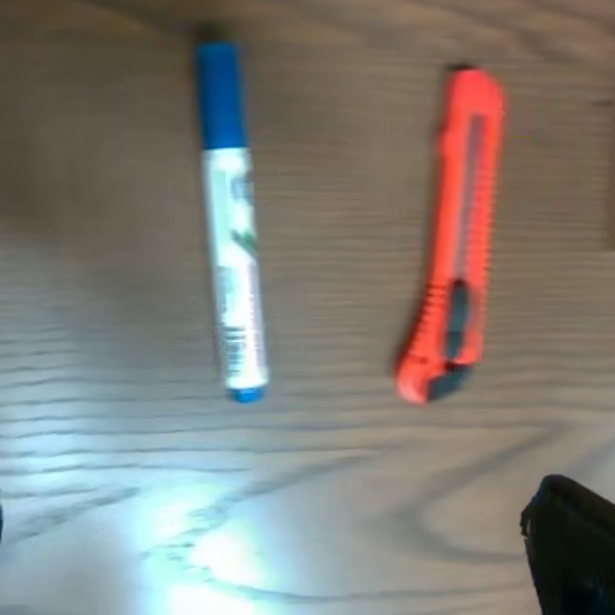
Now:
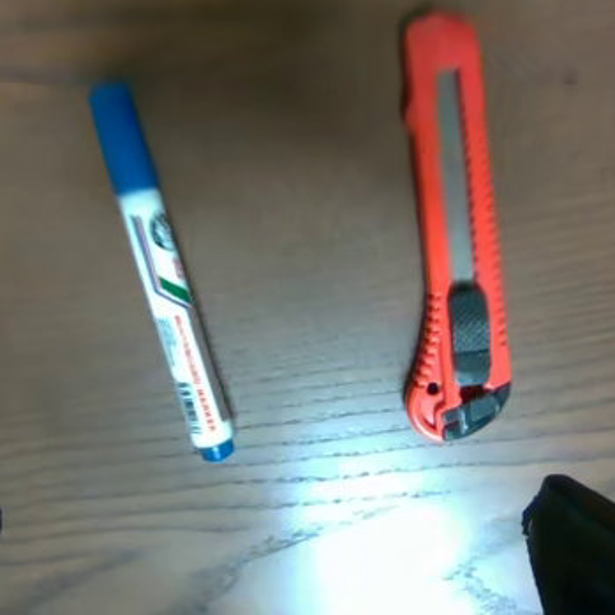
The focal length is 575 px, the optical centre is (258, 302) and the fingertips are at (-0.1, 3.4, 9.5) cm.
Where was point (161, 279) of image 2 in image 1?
[233, 231]
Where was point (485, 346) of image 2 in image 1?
[462, 331]
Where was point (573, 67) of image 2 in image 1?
[543, 134]
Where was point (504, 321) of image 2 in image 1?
[483, 314]
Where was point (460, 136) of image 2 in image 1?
[470, 166]
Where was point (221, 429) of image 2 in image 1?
[262, 373]
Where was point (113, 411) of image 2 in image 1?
[148, 347]
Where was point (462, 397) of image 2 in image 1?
[444, 370]
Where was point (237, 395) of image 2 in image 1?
[270, 345]
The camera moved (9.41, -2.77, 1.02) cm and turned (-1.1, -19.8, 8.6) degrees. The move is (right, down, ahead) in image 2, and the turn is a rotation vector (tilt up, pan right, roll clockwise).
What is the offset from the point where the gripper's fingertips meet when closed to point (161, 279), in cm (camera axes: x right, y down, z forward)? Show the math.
Match in image 1: (233, 231)
Lens distortion: small
Corrected for the turn = (233, 231) rotated by (1.1, 19.8, -8.6) degrees = (425, 206)
Disparity in x = 425 − 161 = 264 px
Pixels from centre = 425 − 258 = 167 px
Depth = (focal length × move right − pixels from centre × move ahead) / disparity = (575 × 9.41 − 167 × 1.02) / 264 = (5410.75 − 170.34) / 264 = 5240.41 / 264 = 19.9 cm
Right of the camera = (x − centre x) × depth / focal length = (161 − 258) × 19.9 / 575 = -3.4 cm
Down from the camera = (y − centre y) × depth / focal length = (279 − 302) × 19.9 / 575 = -0.8 cm
From the fingertips = (right, down, depth) − fingertips = (-3.4, -0.8, 19.9) − (-0.1, 3.4, 9.5) = (-3.3, -4.2, 10.4) cm
Between the fingers? no
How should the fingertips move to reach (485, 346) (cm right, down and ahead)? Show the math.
Match in image 1: (462, 331)
Lens distortion: small
Corrected for the turn = (462, 331) rotated by (1.1, 19.8, -8.6) degrees = (730, 270)
Disparity in x = 730 − 485 = 245 px
Pixels from centre = 730 − 258 = 472 px
Depth = (focal length × move right − pixels from centre × move ahead) / disparity = (575 × 9.41 − 472 × 1.02) / 245 = (5410.75 − 481.44) / 245 = 4929.31 / 245 = 20.1 cm
Right of the camera = (x − centre x) × depth / focal length = (485 − 258) × 20.1 / 575 = 7.9 cm
Down from the camera = (y − centre y) × depth / focal length = (346 − 302) × 20.1 / 575 = 1.5 cm
From the fingertips = (right, down, depth) − fingertips = (7.9, 1.5, 20.1) − (-0.1, 3.4, 9.5) = (8.0, -1.9, 10.6) cm
Between the fingers? no
